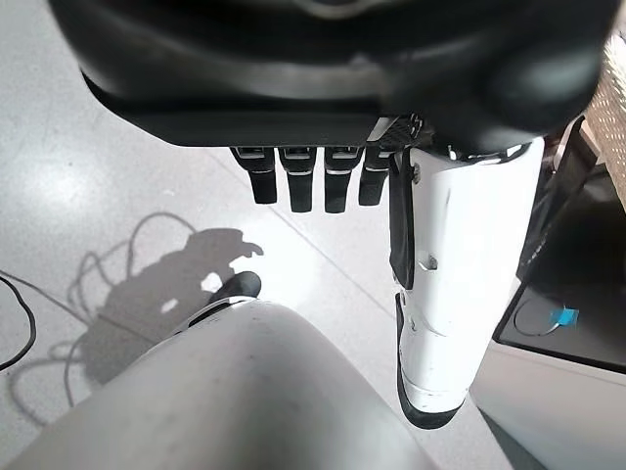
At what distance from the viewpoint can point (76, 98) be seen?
52.8 cm

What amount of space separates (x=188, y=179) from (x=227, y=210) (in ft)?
0.278

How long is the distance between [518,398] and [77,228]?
2.732 feet

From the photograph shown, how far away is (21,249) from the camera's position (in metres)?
0.524

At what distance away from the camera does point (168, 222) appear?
0.567m

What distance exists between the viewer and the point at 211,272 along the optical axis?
586 millimetres

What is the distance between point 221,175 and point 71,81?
0.931 feet

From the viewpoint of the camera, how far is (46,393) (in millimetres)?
540

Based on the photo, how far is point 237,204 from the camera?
58.0 cm

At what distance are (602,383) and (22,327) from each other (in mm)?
919

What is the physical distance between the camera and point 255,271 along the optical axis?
1.971 ft

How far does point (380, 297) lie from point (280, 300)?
0.674 feet

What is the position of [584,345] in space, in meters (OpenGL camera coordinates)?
(0.424, -0.183, -0.505)

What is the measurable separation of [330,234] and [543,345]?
1.429ft

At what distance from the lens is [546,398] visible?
51.6 centimetres

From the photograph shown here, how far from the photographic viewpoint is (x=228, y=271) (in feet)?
1.943

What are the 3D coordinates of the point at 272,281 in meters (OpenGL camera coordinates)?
(-0.093, -0.097, -0.607)

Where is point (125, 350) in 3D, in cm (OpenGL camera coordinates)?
(-34.8, -21.2, -56.4)
